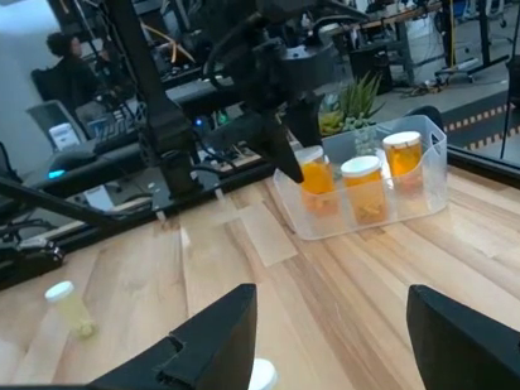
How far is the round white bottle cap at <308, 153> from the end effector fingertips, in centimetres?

39.3 centimetres.

